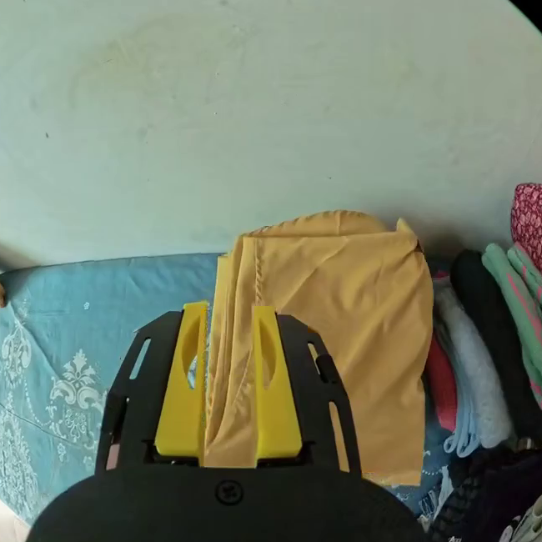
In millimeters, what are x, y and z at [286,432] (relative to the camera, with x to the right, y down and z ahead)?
(6, 47, 58)

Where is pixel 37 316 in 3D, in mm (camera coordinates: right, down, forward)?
(-796, 120, 528)

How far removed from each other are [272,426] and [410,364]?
26.1cm

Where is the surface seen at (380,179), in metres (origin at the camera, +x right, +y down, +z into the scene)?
(0.203, -0.170, 0.399)

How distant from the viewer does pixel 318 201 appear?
1.514ft

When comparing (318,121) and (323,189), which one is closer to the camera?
(318,121)

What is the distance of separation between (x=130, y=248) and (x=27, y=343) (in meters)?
0.518

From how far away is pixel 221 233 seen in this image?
0.563m

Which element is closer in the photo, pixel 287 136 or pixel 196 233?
pixel 287 136

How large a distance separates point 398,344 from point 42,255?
101.0 centimetres

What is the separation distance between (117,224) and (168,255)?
0.168 m

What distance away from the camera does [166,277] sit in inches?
23.03

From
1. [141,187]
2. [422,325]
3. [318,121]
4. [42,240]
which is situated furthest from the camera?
[42,240]

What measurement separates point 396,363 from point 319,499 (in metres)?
0.256

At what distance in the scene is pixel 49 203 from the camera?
0.390 metres

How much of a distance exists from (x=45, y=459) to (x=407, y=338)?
930 millimetres

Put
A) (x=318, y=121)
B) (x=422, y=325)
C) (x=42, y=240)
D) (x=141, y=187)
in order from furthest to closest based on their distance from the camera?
(x=42, y=240)
(x=141, y=187)
(x=318, y=121)
(x=422, y=325)

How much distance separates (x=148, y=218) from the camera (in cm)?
50.0

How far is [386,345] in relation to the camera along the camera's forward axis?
9.88 inches

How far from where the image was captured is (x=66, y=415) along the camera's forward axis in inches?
15.05

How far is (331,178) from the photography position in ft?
1.349

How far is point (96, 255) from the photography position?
608 mm
